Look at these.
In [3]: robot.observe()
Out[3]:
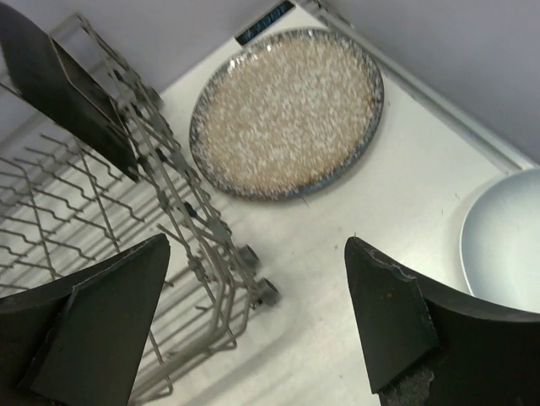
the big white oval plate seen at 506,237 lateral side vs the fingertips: Right
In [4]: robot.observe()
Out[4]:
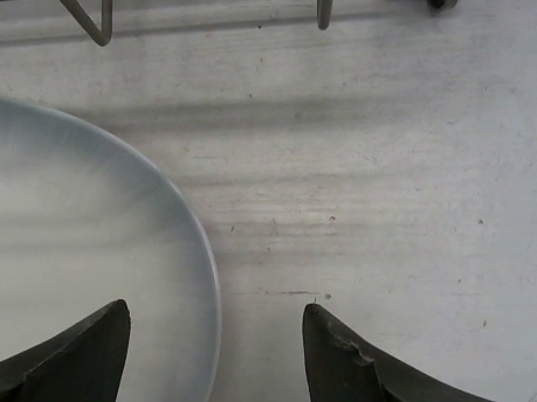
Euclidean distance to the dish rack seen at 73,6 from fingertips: 167 millimetres
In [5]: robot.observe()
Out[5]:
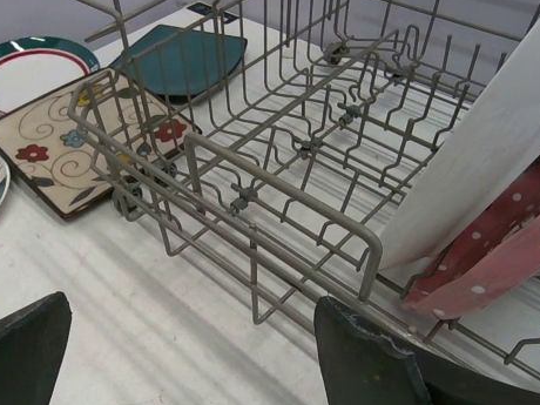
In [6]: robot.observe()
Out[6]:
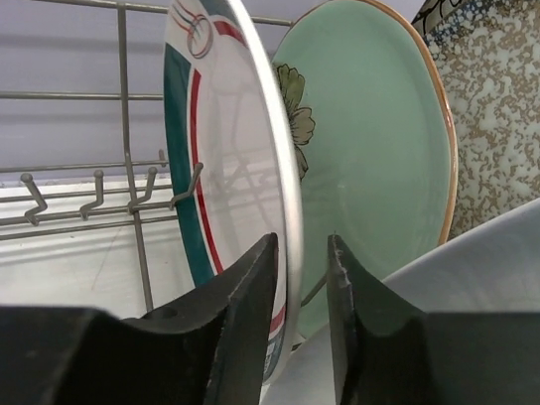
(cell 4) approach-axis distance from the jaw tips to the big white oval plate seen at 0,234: 69 millimetres
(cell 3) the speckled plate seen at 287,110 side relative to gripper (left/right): Right
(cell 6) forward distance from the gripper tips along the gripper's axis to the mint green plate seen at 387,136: 62 millimetres
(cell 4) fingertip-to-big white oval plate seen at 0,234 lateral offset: Left by 108 millimetres
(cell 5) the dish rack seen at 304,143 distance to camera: 531 millimetres
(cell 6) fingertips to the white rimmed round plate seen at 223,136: 97 millimetres
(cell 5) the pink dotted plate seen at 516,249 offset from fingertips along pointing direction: 79 millimetres
